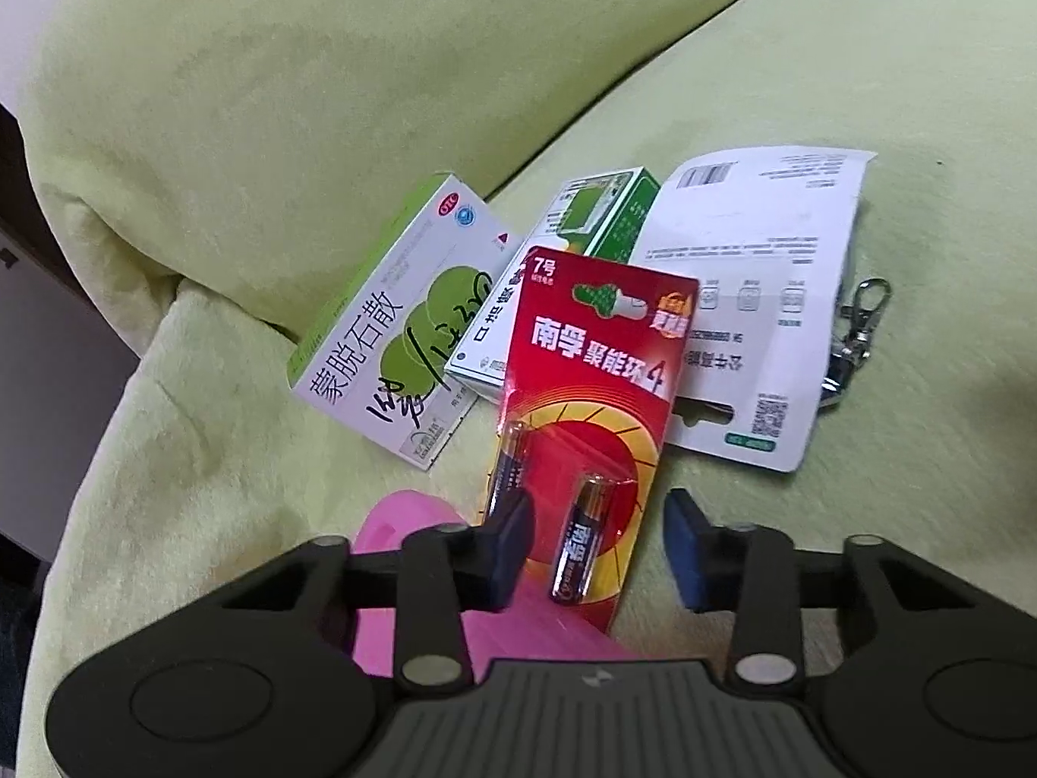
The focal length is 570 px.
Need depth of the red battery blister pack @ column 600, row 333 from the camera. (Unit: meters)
The camera is 0.170 meters from the red battery blister pack @ column 600, row 333.
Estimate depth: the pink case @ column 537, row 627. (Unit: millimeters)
Its depth is about 153 millimeters.
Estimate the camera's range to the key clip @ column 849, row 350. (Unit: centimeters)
The camera is 15.3 centimeters from the key clip @ column 849, row 350.
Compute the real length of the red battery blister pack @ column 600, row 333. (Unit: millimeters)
My estimate is 101 millimeters.
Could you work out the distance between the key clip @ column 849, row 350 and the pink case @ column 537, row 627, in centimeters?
Roughly 12.1 centimeters in a straight line.
